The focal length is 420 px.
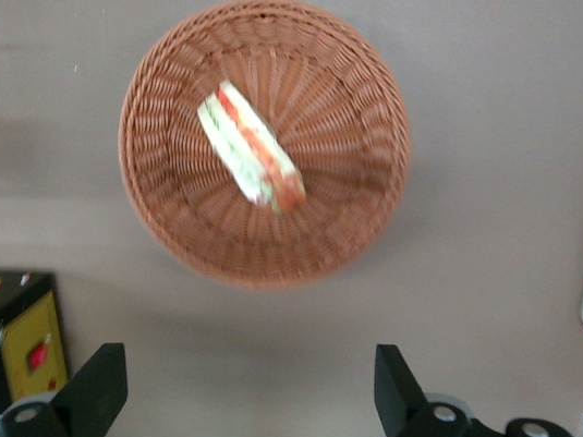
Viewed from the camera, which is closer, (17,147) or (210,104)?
(210,104)

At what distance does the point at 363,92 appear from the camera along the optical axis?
1.399 feet

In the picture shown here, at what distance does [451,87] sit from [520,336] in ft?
1.05

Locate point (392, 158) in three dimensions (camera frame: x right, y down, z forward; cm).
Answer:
(10.2, -6.0, 42.5)

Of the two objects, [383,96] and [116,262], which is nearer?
[383,96]

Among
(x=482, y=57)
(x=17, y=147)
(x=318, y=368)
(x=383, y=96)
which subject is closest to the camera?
(x=383, y=96)

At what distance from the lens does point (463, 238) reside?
498mm

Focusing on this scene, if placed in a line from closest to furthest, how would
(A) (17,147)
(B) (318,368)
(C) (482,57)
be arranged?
(C) (482,57) → (A) (17,147) → (B) (318,368)

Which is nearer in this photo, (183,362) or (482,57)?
(482,57)

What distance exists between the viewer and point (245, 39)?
0.42 metres

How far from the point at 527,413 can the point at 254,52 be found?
22.56 inches

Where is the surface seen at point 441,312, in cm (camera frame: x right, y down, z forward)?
(18.7, 11.6, 52.8)

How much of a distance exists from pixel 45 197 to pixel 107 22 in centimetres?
22.0

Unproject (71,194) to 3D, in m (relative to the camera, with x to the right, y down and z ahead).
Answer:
(-0.266, -0.029, 0.504)

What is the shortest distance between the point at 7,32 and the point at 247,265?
36.6 cm

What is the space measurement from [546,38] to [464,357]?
38.2 centimetres

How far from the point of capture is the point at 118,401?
14.0 centimetres

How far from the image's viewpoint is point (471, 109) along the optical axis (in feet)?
1.49

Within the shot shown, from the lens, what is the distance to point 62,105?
47.2cm

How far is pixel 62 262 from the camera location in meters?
0.53

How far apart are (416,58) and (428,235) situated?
0.653 ft

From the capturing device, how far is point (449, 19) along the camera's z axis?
42.8cm

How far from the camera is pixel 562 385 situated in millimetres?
551
